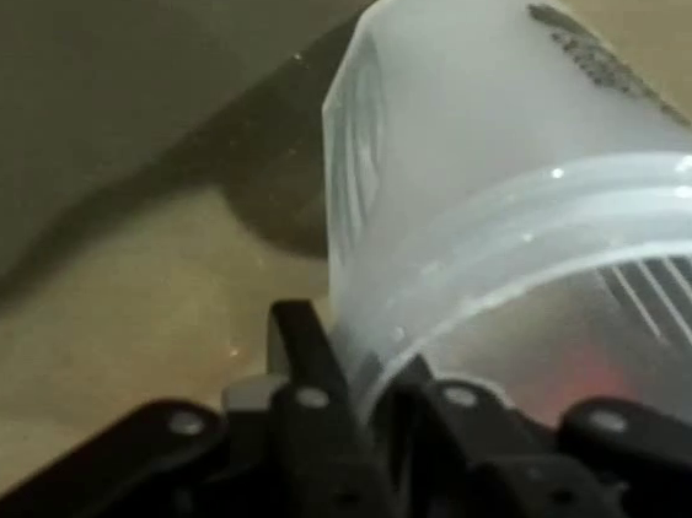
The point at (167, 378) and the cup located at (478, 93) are 18.4 cm apart.
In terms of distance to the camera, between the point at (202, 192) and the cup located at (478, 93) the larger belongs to the point at (202, 192).
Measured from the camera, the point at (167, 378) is 32.2 cm away.
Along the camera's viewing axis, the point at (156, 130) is 25.2 cm out.
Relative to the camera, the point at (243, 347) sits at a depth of 32.5 cm.
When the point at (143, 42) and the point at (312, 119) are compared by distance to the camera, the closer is the point at (143, 42).
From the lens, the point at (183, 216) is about 27.5 cm away.
